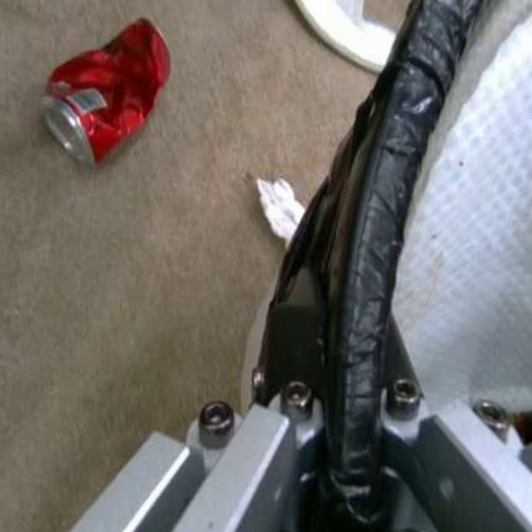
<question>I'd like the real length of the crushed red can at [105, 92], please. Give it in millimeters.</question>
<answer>About 129 millimeters, I think.</answer>
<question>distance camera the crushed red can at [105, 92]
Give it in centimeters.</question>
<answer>Roughly 36.0 centimeters from the viewpoint.</answer>
